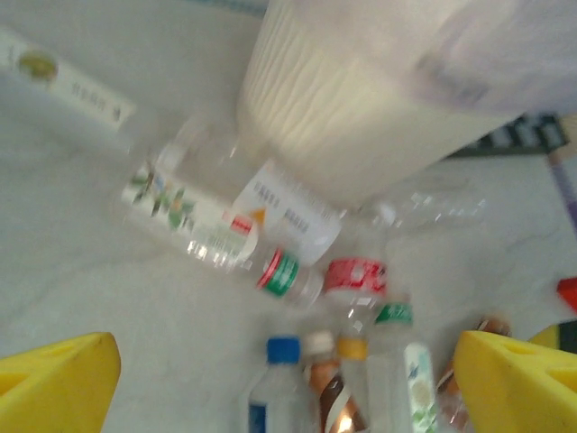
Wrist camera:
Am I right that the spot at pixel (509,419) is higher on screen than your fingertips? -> No.
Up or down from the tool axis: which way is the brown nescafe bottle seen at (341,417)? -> Down.
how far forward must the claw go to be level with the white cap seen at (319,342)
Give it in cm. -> 18.4 centimetres.
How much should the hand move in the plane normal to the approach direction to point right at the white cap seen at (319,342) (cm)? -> 3.4 centimetres right, 18.4 centimetres down.
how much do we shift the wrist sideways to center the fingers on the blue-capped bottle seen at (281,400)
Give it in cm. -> 0.2 centimetres left.
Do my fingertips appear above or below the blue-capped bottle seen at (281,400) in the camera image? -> Above.
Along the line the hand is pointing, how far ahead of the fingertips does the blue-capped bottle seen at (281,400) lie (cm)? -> 12.6 centimetres.
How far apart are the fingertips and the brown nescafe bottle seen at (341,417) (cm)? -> 25.5 centimetres.
